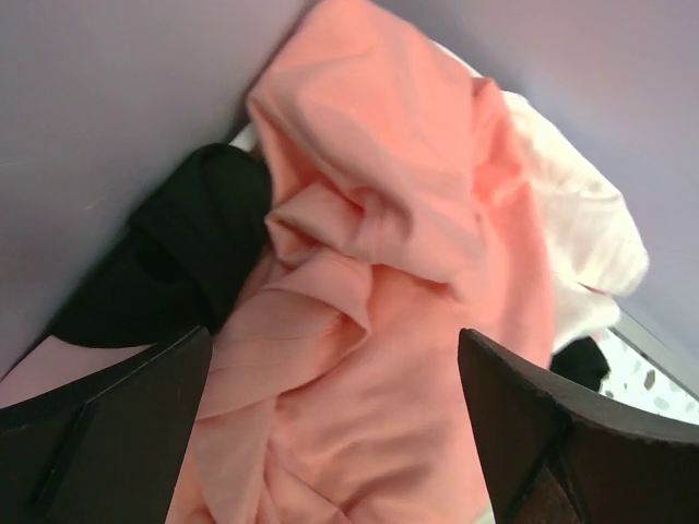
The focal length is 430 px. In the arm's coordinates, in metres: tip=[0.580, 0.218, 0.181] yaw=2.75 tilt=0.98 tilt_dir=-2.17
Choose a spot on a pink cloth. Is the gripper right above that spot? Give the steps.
Pink cloth: at (404, 224)
Where the gripper would land: (310, 331)
Error right in the image ~ 0.033 m
Error up in the image ~ 0.045 m
Image right, in the arm's axes = (cos(yaw), sin(yaw)) = (cos(2.75), sin(2.75)) = (-0.924, 0.382)
Image up, in the arm's axes = (-sin(yaw), cos(yaw)) = (-0.382, -0.924)
Move = error right * image right + error up * image up = 0.033 * (-0.924, 0.382) + 0.045 * (-0.382, -0.924) = (-0.048, -0.029) m
New position = tip + move = (0.580, 0.218) + (-0.048, -0.029) = (0.532, 0.189) m
Distance to move = sqrt((-0.048)**2 + (-0.029)**2) = 0.056 m
Lined up (within 0.02 m)? 0.056 >= 0.02, so no
